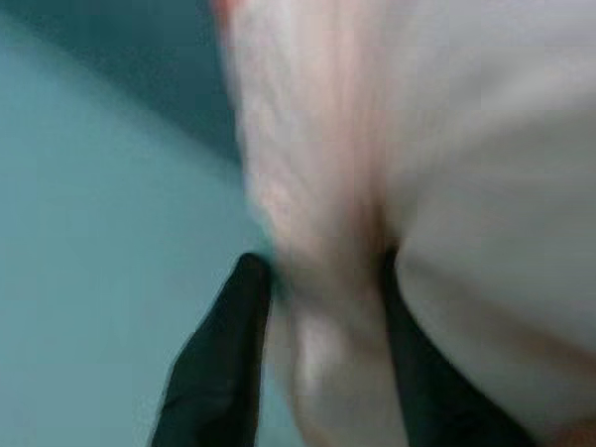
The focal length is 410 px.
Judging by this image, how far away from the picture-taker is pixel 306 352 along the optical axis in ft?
0.336

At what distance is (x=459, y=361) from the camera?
74 mm

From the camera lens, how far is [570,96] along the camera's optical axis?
0.104 meters

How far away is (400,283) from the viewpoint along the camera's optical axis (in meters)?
0.086

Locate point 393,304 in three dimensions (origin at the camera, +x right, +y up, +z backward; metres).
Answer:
(0.018, -0.016, -0.079)

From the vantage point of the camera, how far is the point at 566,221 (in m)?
0.099

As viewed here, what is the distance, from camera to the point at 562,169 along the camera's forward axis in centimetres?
10.4

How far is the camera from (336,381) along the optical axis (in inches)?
3.77

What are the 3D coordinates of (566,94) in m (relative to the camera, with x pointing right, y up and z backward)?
(0.069, 0.033, -0.104)

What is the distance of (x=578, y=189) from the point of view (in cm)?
10.2

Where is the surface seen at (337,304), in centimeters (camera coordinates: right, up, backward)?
(0.9, -2.0, -9.8)

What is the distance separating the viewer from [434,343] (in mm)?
71
